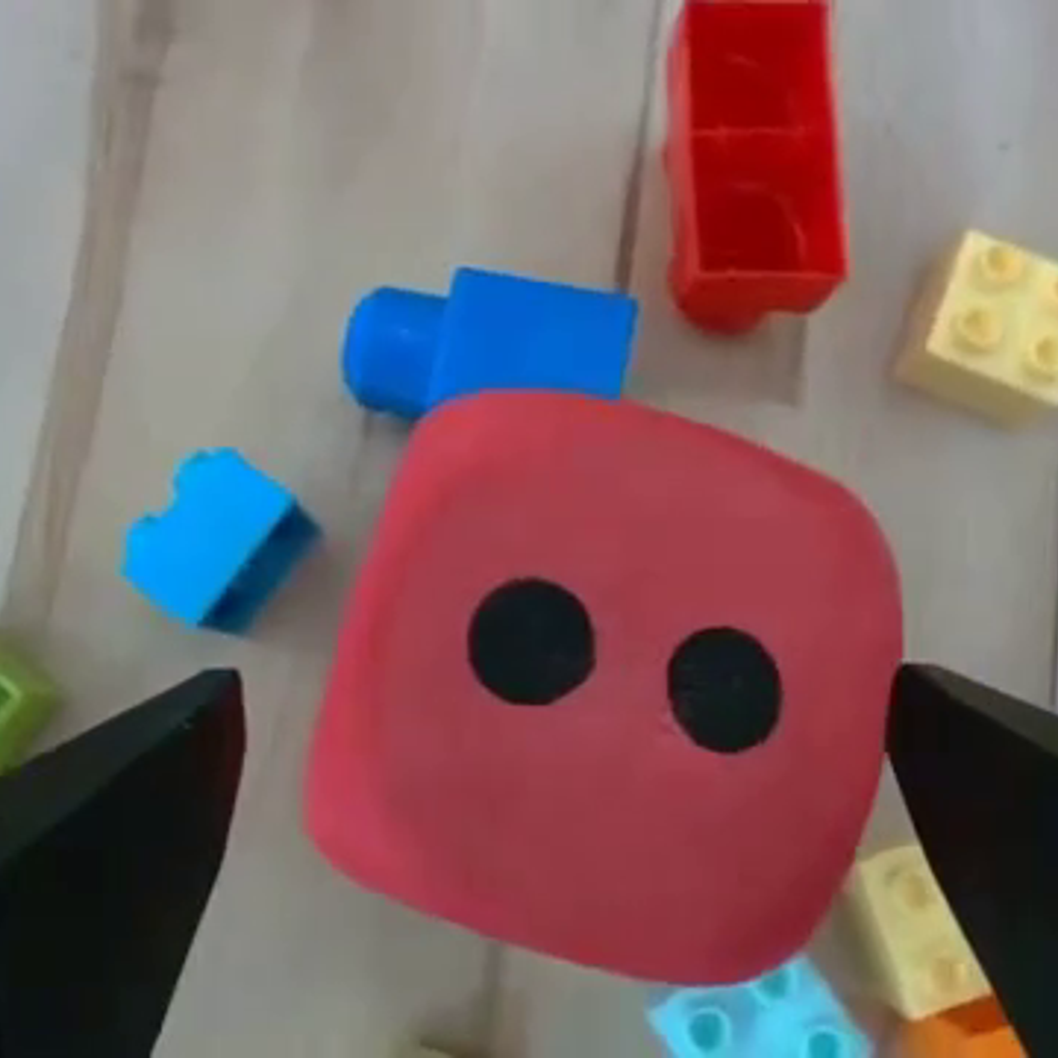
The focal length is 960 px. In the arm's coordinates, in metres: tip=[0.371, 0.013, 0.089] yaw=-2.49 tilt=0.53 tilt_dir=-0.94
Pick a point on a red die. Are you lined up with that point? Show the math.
Red die: at (603, 689)
Going straight down, the gripper lands at: (559, 705)
Offset right in the image ~ 0.007 m
Offset up in the image ~ 0.002 m
Image right, in the arm's axes = (cos(yaw), sin(yaw)) = (cos(-2.49), sin(-2.49)) = (-0.795, -0.606)
Image up, in the arm's axes = (-sin(yaw), cos(yaw)) = (0.606, -0.795)
Move = offset right * image right + offset up * image up = 0.007 * (-0.795, -0.606) + 0.002 * (0.606, -0.795) = (-0.004, -0.006) m
Goal = tip + move = (0.371, 0.013) + (-0.004, -0.006) = (0.367, 0.007) m
Distance to move = sqrt((-0.004)**2 + (-0.006)**2) = 0.007 m
Lined up (within 0.02 m)? 0.007 < 0.02, so yes
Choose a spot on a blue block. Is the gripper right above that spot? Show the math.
Blue block: at (486, 339)
Going straight down, the gripper lands at: (559, 705)
Offset right in the image ~ -0.009 m
Offset up in the image ~ 0.072 m
Image right, in the arm's axes = (cos(yaw), sin(yaw)) = (cos(-2.49), sin(-2.49)) = (-0.795, -0.606)
Image up, in the arm's axes = (-sin(yaw), cos(yaw)) = (0.606, -0.795)
Move = offset right * image right + offset up * image up = -0.009 * (-0.795, -0.606) + 0.072 * (0.606, -0.795) = (0.051, -0.052) m
Goal = tip + move = (0.371, 0.013) + (0.051, -0.052) = (0.422, -0.039) m
Distance to move = sqrt(0.051**2 + (-0.052)**2) = 0.073 m
Lined up (within 0.02 m)? 0.073 >= 0.02, so no
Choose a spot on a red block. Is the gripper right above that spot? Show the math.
Red block: at (756, 157)
Going straight down, the gripper lands at: (559, 705)
Offset right in the image ~ 0.046 m
Offset up in the image ~ 0.110 m
Image right, in the arm's axes = (cos(yaw), sin(yaw)) = (cos(-2.49), sin(-2.49)) = (-0.795, -0.606)
Image up, in the arm's axes = (-sin(yaw), cos(yaw)) = (0.606, -0.795)
Move = offset right * image right + offset up * image up = 0.046 * (-0.795, -0.606) + 0.110 * (0.606, -0.795) = (0.030, -0.115) m
Goal = tip + move = (0.371, 0.013) + (0.030, -0.115) = (0.401, -0.102) m
Distance to move = sqrt(0.030**2 + (-0.115)**2) = 0.119 m
Lined up (within 0.02 m)? 0.119 >= 0.02, so no
